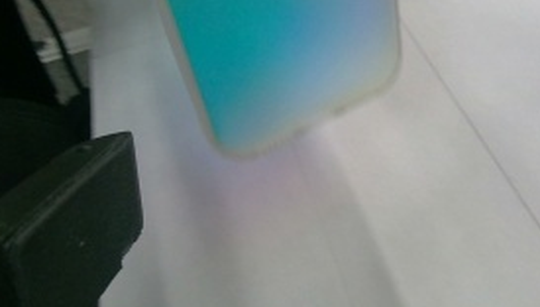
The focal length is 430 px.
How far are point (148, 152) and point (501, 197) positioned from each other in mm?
188

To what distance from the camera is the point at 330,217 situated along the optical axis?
0.209m

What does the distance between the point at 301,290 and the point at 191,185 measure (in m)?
0.081

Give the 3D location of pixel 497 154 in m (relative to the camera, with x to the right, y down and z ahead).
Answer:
(0.115, 0.001, 0.207)

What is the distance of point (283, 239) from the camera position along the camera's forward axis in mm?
208

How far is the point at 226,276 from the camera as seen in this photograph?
20.5cm

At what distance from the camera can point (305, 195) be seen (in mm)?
218

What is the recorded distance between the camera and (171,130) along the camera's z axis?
0.255m

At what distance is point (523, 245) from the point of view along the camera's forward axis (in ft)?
0.602

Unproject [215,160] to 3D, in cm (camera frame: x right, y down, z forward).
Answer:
(-2.9, 0.3, 23.8)

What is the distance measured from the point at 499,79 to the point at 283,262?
156 mm

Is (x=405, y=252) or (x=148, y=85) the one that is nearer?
(x=405, y=252)

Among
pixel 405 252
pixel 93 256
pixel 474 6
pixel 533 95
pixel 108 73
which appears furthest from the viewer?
pixel 108 73

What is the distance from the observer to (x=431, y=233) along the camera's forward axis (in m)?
0.195

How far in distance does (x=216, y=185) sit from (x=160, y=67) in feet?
0.330

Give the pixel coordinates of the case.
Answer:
(285, 8)

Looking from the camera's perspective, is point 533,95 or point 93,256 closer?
point 93,256

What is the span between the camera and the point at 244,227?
21.5 centimetres
